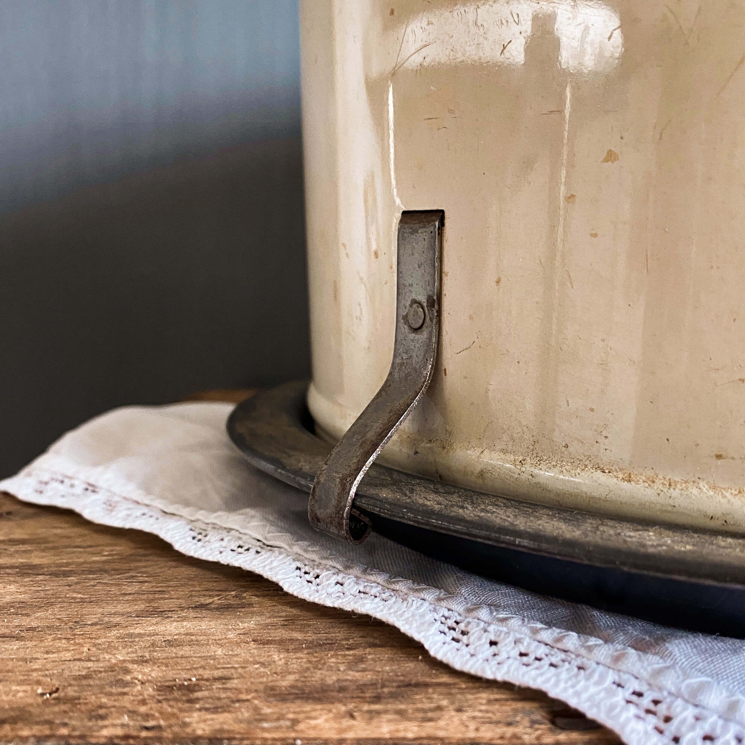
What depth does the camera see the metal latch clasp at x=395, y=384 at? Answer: Roughly 23.0 cm.
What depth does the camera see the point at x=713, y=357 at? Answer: Roughly 19.9 cm.
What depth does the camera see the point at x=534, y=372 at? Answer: Roughly 21.5 cm.
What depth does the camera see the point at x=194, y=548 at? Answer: Roughly 24.2 cm.
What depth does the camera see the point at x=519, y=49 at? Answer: Roughly 20.7 cm.
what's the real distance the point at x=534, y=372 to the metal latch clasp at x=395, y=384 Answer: Around 3.1 cm, point to point.
